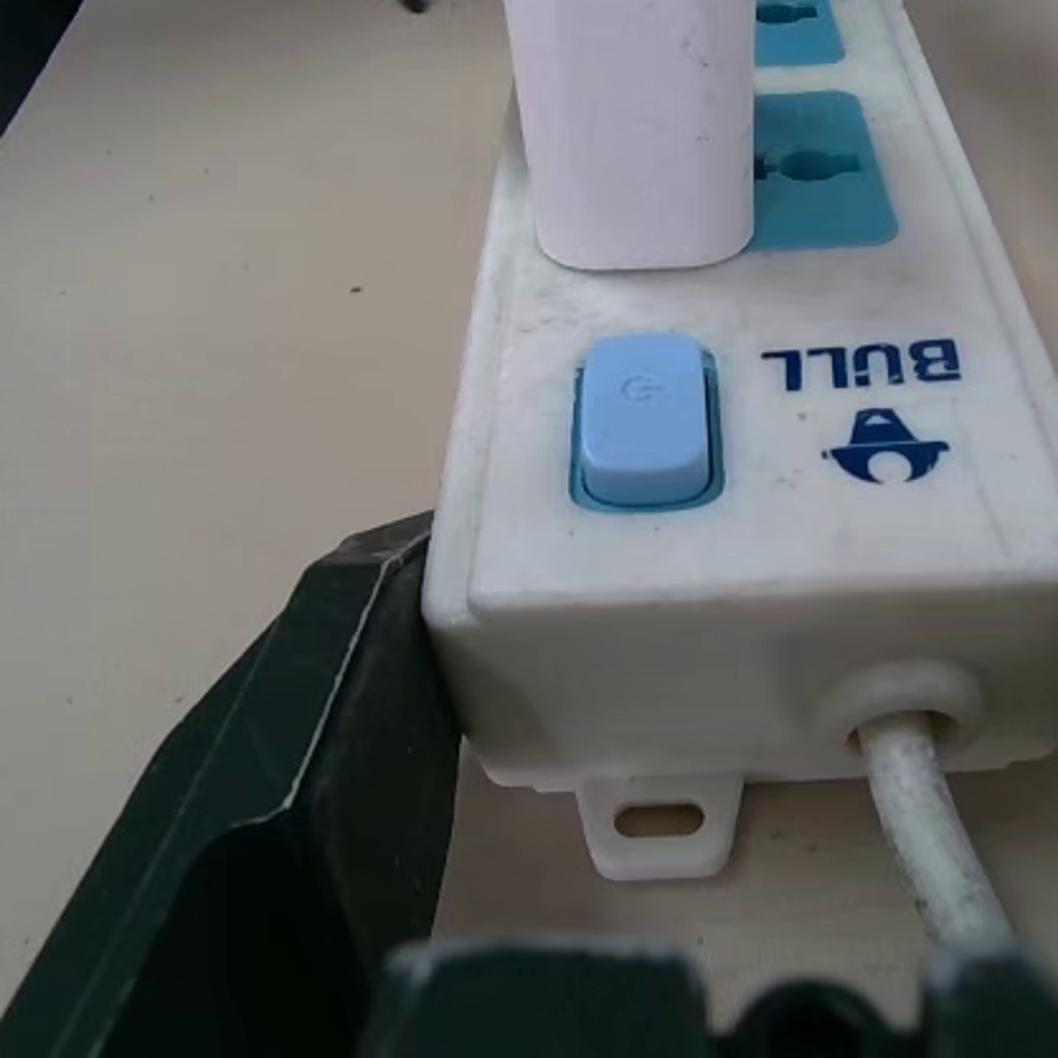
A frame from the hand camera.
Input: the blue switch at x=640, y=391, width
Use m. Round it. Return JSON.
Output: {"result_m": 0.01}
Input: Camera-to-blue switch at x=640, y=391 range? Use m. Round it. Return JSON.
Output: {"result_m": 0.09}
